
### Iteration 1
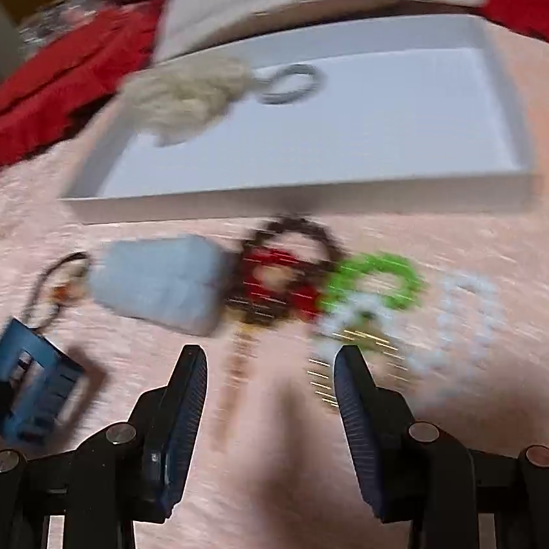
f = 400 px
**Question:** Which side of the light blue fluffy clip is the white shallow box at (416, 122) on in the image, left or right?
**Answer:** Right


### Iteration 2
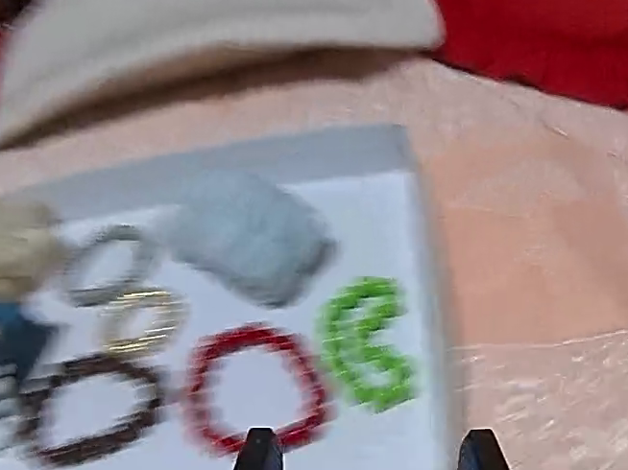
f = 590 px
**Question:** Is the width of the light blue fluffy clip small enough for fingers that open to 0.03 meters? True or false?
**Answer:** False

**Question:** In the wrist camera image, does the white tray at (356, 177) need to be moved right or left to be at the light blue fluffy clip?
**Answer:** Left

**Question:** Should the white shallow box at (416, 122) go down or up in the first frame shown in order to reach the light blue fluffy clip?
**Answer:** Down

